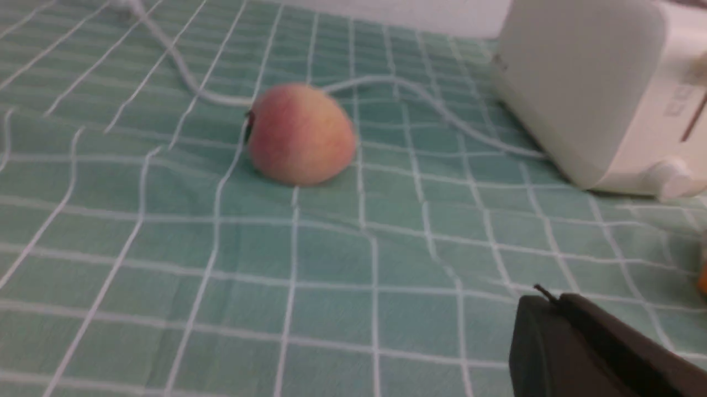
Query: Quick check: width of the peach? Roughly is fine. Say it as you would aloud.
Result: seventy-two millimetres
